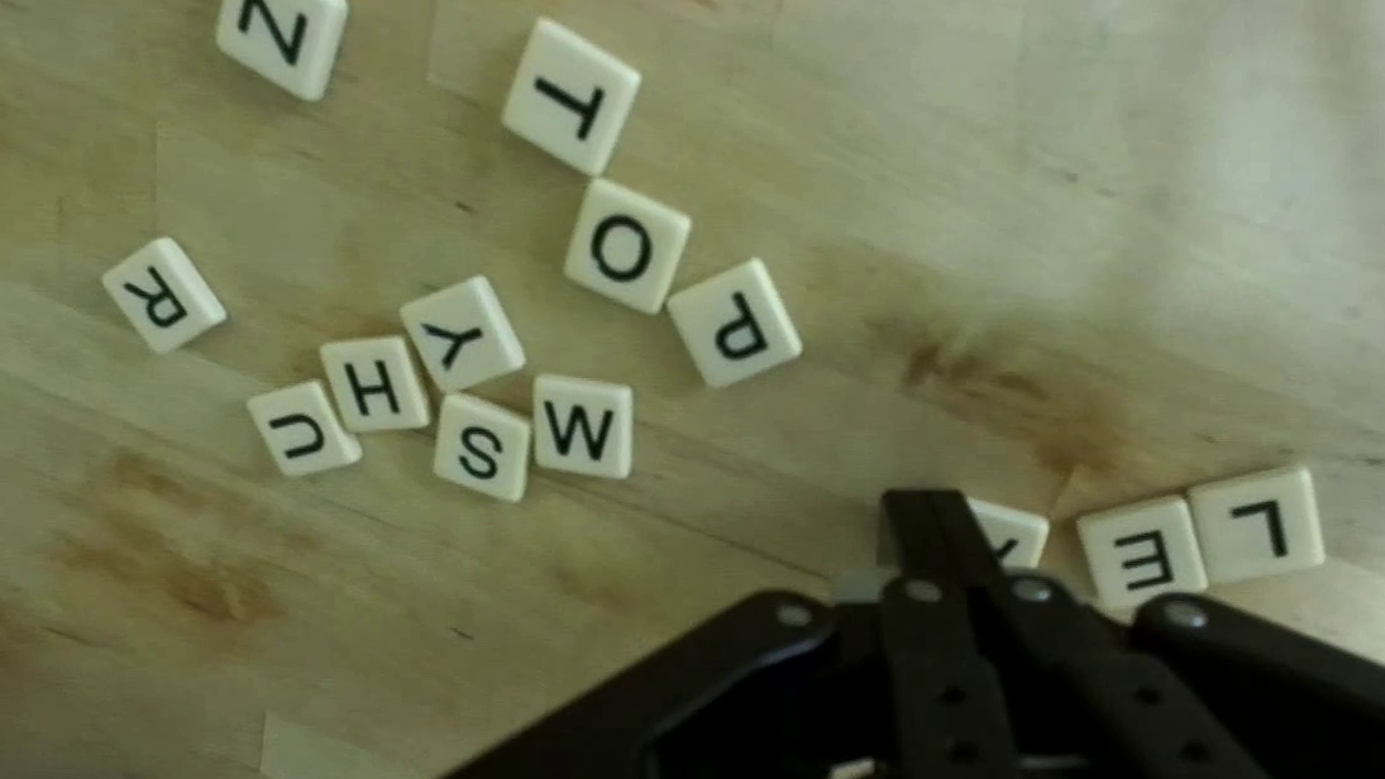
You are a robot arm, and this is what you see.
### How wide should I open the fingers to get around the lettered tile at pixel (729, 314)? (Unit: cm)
Approx. 1.9 centimeters

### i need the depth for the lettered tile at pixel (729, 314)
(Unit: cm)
Approx. 16.4 centimeters

